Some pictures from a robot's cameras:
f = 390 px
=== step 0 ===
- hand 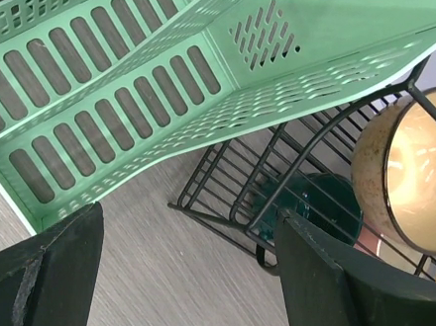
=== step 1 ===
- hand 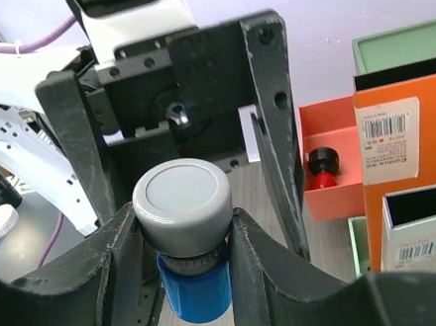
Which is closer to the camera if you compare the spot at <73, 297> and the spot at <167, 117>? the spot at <73, 297>
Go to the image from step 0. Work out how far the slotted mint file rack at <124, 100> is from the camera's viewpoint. 40 centimeters
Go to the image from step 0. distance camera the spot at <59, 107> 33 centimeters
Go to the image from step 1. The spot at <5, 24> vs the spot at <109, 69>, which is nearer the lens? the spot at <109, 69>
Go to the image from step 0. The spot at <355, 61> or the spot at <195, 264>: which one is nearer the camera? the spot at <355, 61>
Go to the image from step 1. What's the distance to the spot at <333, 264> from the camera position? 53 centimeters
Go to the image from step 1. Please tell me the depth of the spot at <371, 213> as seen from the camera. 35 centimeters
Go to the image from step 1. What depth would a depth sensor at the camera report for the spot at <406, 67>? 26 centimeters
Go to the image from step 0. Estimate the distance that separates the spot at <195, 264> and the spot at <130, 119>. 18 centimeters
